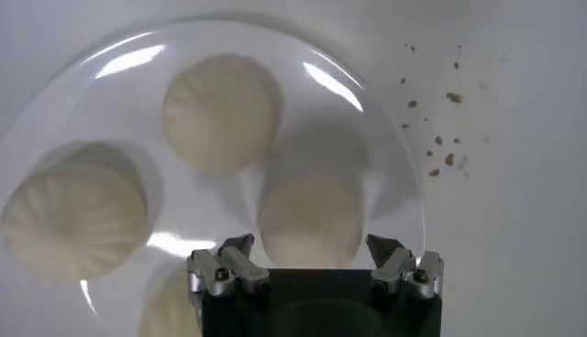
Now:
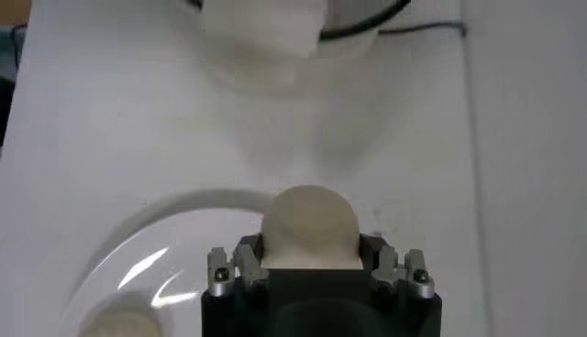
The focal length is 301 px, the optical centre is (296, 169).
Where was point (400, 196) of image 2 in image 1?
[514, 34]
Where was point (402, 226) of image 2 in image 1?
[512, 80]
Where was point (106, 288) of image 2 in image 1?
[70, 129]
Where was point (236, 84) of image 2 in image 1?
out of view
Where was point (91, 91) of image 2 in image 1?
out of view
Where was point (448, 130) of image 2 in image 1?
out of view
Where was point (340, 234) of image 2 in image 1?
moved
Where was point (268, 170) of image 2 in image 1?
out of view
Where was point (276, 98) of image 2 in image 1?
out of view
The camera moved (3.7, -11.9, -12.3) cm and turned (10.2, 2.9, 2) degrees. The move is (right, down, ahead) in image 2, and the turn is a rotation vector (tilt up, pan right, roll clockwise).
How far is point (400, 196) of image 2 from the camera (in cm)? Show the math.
Match in image 1: (514, 34)
Lens distortion: small
With the camera's turn undone = (514, 34) rotated by (-10.2, -2.9, -2) degrees = (476, 91)
Shift in y = 91 - 196 = -105 px
Pixels from centre = 91 - 169 = -78 px
Depth = (focal length · move down - pixels from centre · move ahead) / shift = (301 · (-11.9) - (-78) · (-12.3)) / (-105) = (-3581.9 - 959.4) / (-105) = -4541.3 / (-105) = 43.3 cm
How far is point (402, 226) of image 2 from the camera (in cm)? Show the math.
Match in image 1: (512, 80)
Lens distortion: small
With the camera's turn undone = (512, 80) rotated by (-10.2, -2.9, -2) degrees = (480, 131)
Shift in y = 131 - 226 = -95 px
Pixels from centre = 131 - 169 = -38 px
Depth = (focal length · move down - pixels from centre · move ahead) / shift = (301 · (-11.9) - (-38) · (-12.3)) / (-95) = (-3581.9 - 467.4) / (-95) = -4049.3 / (-95) = 42.6 cm
